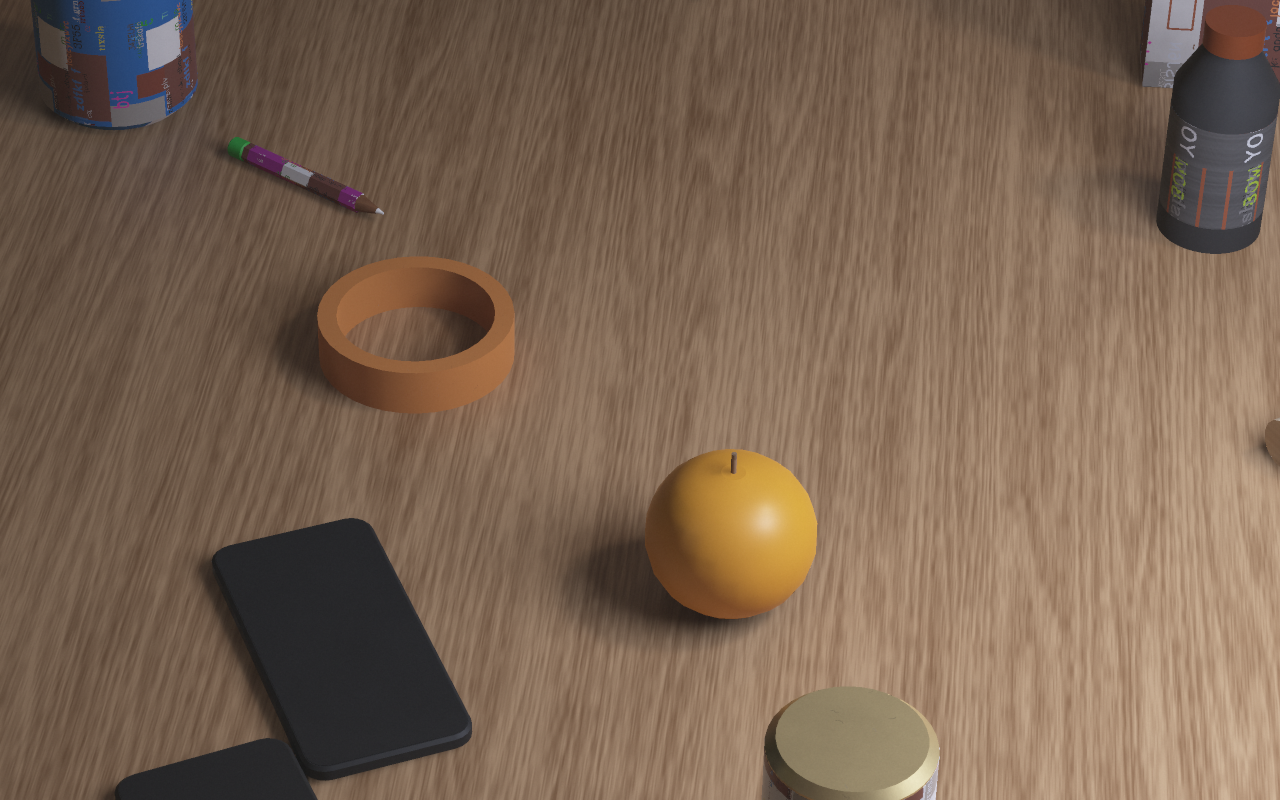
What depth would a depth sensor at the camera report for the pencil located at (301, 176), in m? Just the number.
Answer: 1.85
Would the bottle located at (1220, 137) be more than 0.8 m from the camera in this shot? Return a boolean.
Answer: true
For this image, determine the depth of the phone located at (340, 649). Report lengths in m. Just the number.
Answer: 1.56
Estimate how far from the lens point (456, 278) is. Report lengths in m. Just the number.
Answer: 1.76
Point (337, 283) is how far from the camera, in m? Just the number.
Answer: 1.75
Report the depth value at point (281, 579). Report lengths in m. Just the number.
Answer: 1.60
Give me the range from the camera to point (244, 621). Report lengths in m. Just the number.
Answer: 1.57
